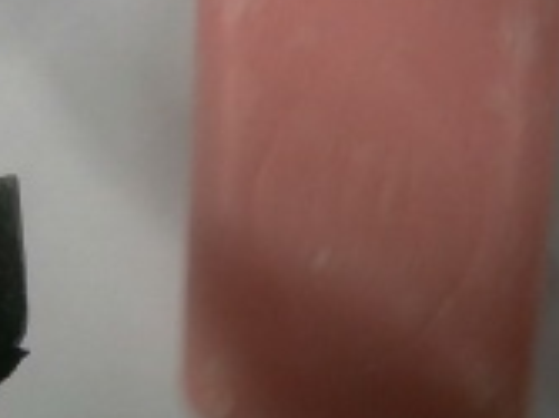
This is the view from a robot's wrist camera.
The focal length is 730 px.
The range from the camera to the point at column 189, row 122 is 13 centimetres.
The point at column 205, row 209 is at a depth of 11 centimetres.
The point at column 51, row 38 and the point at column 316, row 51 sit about 6 centimetres from each other.
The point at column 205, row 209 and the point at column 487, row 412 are 5 centimetres apart.
